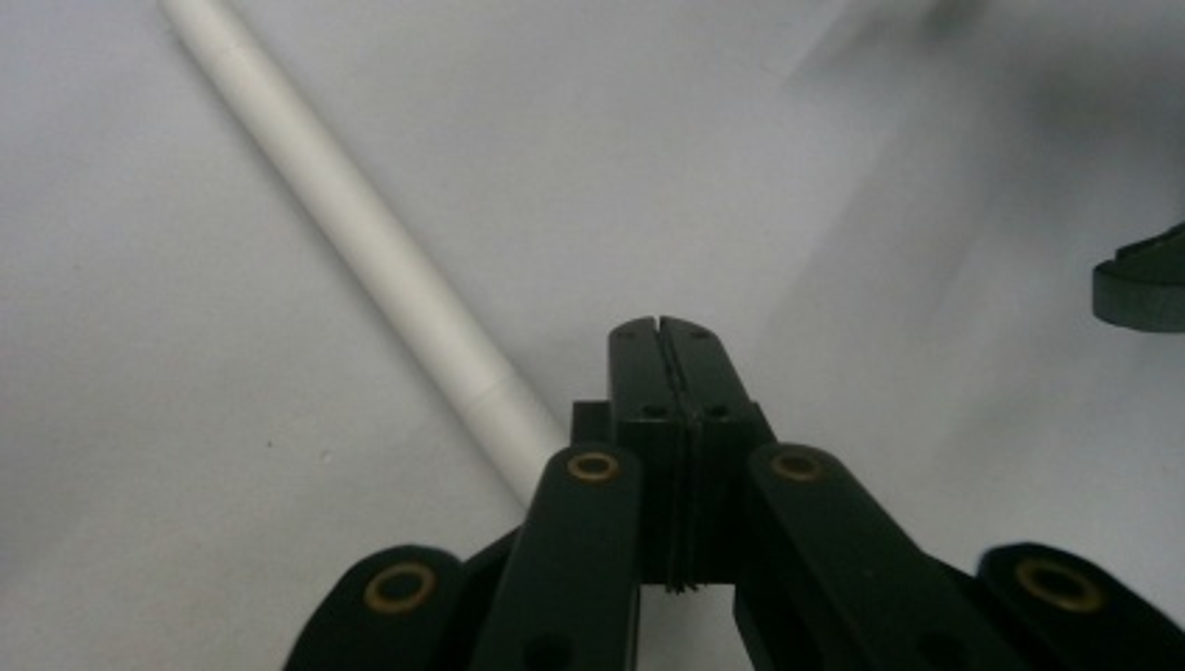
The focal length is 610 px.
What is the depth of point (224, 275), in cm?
11.5
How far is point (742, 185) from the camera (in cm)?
13.8
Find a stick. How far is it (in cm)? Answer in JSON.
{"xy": [364, 253], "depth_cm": 12.0}
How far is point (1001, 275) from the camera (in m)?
0.136
